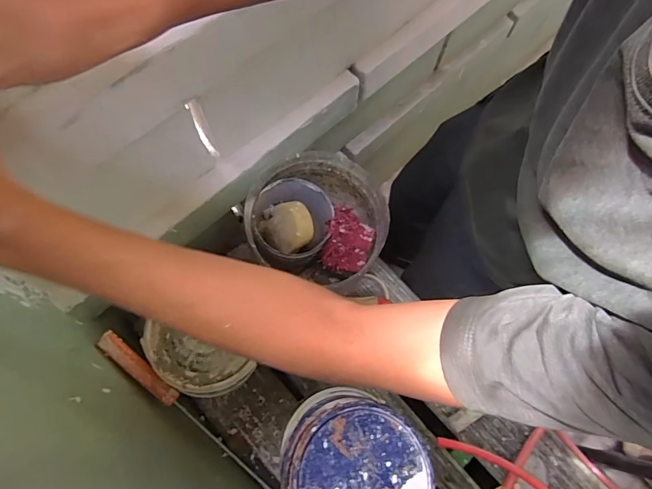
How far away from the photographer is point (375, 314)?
0.972 feet

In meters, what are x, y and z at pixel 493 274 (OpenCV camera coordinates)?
(0.232, 0.041, 0.573)

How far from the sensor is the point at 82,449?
0.403 metres

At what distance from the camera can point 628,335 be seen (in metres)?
0.191

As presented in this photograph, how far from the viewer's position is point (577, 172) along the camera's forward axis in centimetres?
25.5

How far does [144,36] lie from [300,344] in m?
0.230

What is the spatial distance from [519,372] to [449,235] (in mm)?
527

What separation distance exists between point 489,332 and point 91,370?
517 mm

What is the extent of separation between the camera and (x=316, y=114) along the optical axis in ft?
2.312

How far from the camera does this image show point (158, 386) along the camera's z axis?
2.072ft

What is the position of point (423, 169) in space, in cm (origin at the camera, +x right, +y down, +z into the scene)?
(19.2, -14.9, 81.9)

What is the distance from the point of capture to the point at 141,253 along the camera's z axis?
0.920 feet

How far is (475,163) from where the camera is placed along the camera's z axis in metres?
0.564

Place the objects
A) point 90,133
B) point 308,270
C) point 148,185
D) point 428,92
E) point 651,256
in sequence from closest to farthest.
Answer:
point 651,256, point 90,133, point 148,185, point 308,270, point 428,92

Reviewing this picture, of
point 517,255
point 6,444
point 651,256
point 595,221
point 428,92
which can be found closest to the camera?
point 651,256

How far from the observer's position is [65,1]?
0.771ft

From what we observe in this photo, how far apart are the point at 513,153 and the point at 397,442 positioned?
0.362 meters

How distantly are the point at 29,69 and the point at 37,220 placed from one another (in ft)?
0.289

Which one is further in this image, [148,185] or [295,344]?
[148,185]

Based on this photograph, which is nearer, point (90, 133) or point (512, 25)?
point (90, 133)

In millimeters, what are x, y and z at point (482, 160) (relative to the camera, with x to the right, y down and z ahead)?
(208, -112, 552)

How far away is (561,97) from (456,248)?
397 millimetres
